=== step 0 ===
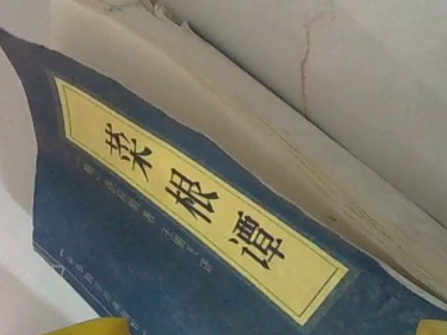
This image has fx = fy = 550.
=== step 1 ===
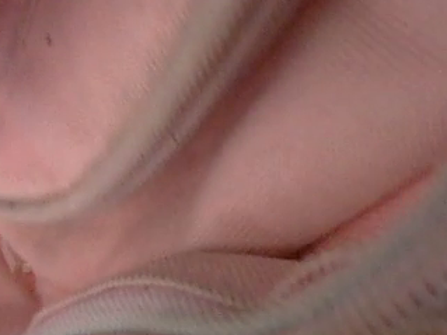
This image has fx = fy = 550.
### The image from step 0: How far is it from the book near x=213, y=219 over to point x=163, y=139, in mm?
25 mm

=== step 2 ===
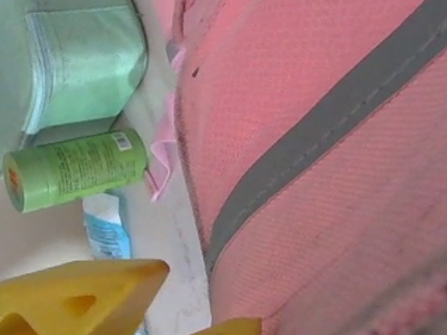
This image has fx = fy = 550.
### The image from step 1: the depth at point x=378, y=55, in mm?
67 mm

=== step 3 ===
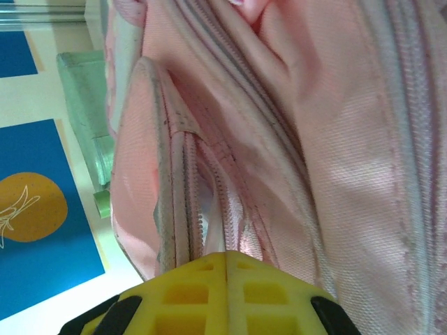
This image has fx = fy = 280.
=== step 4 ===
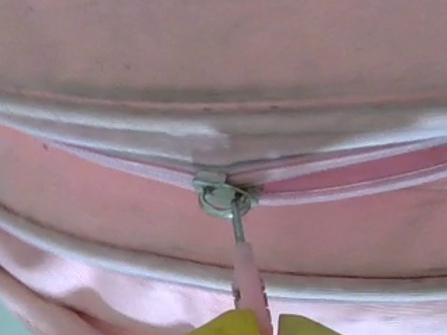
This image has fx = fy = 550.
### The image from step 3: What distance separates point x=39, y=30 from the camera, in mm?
642 mm

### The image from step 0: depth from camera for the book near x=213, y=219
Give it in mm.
146 mm

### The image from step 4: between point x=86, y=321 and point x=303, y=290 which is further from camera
point x=86, y=321

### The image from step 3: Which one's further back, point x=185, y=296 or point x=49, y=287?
point x=49, y=287

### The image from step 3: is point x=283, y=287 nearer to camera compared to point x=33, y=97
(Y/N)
Y

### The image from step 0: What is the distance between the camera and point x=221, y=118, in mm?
132 mm

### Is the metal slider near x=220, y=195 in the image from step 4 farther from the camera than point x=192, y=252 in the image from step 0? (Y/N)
N

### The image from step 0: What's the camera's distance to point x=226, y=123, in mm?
132 mm

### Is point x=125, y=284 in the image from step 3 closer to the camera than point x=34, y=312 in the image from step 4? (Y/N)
N

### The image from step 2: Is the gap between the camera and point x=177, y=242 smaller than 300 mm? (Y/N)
N

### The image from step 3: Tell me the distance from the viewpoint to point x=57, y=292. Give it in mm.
657 mm

